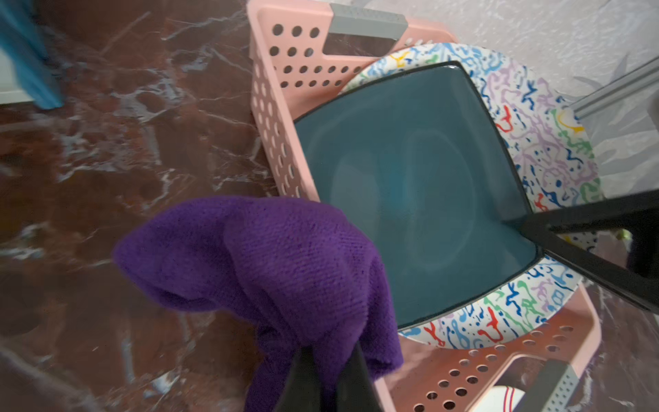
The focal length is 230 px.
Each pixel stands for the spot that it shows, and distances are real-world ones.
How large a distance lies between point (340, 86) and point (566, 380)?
0.899 ft

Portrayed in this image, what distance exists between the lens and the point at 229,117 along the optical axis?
0.202m

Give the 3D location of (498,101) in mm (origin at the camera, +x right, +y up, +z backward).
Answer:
(157, 89, -212)

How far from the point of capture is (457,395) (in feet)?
0.515

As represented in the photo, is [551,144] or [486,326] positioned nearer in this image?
[486,326]

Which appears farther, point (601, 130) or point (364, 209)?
point (601, 130)

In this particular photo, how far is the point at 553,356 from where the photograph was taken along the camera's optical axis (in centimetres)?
16.4

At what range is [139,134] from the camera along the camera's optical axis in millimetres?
172

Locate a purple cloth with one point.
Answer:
(285, 263)

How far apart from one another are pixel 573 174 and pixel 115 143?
1.216ft

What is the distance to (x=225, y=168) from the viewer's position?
18.9 cm

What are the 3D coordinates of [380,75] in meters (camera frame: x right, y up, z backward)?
(0.047, 0.108, -0.206)

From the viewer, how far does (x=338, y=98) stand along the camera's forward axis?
0.637ft

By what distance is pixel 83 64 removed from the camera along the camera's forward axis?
0.559ft

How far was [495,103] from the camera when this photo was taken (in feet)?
0.698

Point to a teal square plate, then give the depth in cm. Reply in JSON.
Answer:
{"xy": [409, 193], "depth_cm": 18.7}

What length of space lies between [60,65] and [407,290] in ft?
0.973

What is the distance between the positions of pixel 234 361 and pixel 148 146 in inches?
6.20
